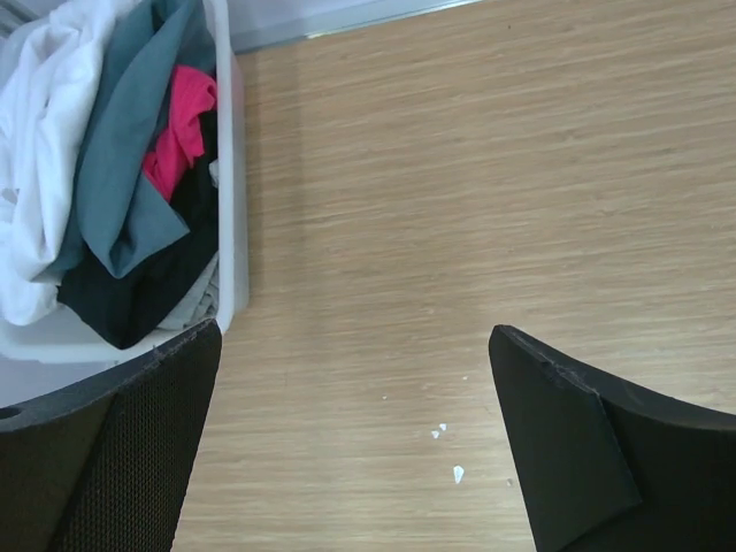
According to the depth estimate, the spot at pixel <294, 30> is 0.52 metres from the camera.
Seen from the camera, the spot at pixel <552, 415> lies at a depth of 0.10 metres.
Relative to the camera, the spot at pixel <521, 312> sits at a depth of 0.43 metres.
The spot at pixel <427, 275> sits 0.45 metres from the camera.
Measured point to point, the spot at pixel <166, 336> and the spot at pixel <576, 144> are 0.43 metres apart.
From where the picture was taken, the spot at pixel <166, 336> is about 0.40 metres away.
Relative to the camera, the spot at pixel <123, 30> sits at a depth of 0.39 metres.
